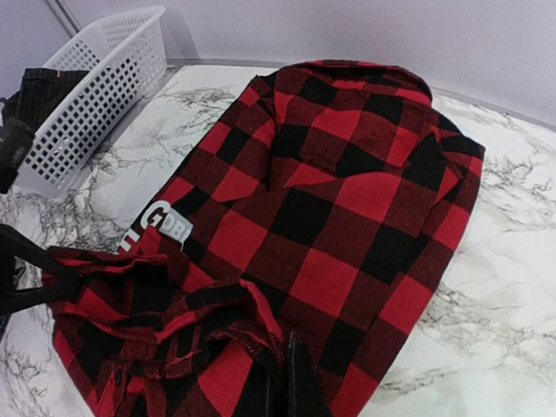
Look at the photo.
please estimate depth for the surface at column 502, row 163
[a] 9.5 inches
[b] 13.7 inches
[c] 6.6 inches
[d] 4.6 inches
a
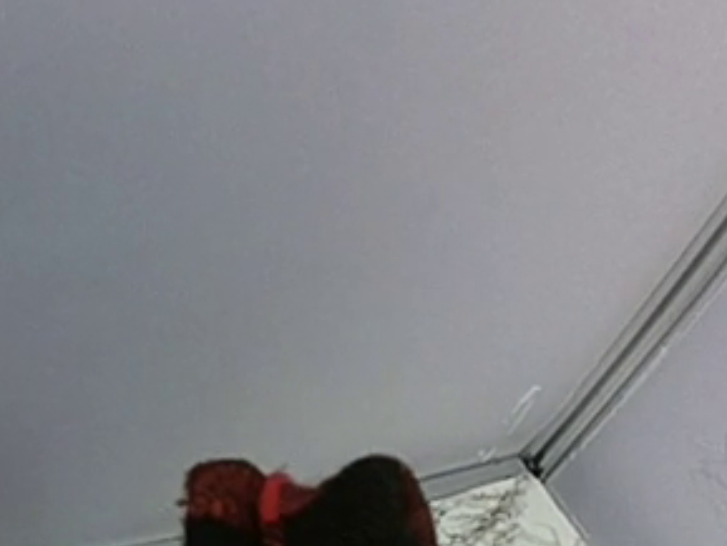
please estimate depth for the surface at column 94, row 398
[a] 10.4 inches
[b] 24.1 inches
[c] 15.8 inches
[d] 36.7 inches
c
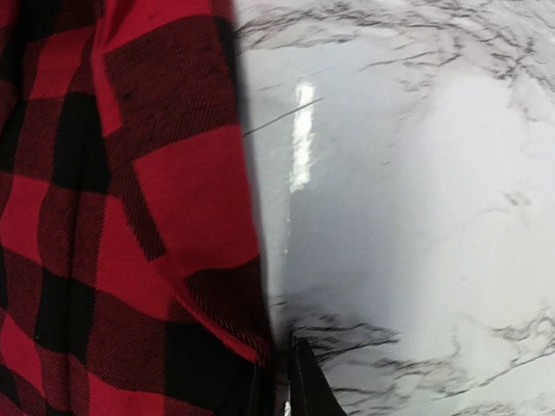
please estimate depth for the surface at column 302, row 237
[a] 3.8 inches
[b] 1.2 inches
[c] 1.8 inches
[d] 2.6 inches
a
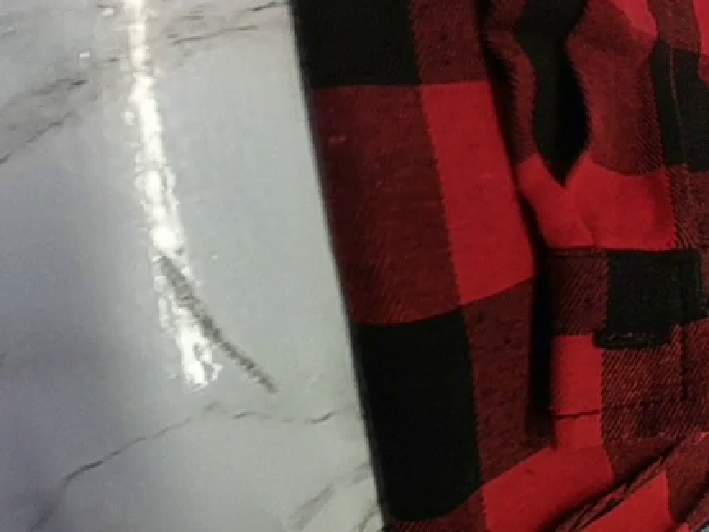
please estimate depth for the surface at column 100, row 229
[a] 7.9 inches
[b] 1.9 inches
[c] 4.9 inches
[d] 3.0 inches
d
